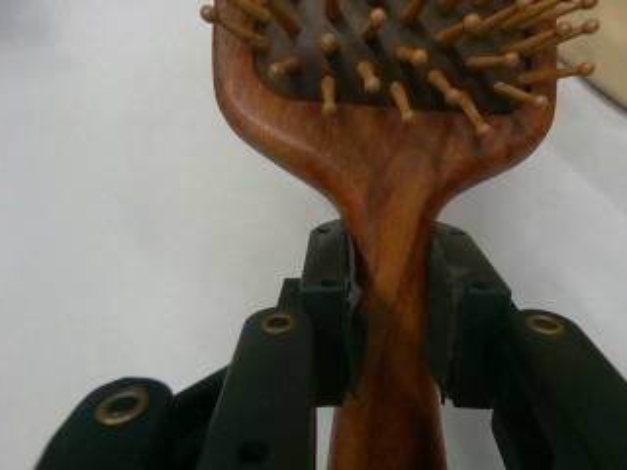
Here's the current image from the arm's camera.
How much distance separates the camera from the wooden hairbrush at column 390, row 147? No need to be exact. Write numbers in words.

eighty-six millimetres

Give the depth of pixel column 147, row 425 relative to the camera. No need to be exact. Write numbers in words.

fifty-five millimetres

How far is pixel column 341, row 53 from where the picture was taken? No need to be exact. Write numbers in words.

eighty-seven millimetres

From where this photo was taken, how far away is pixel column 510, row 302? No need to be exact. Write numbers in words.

sixty-eight millimetres

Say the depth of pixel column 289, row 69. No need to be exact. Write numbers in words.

eighty-five millimetres

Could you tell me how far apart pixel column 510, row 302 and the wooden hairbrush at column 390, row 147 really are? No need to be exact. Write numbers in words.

thirty-eight millimetres

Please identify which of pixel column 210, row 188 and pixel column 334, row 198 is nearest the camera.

pixel column 334, row 198

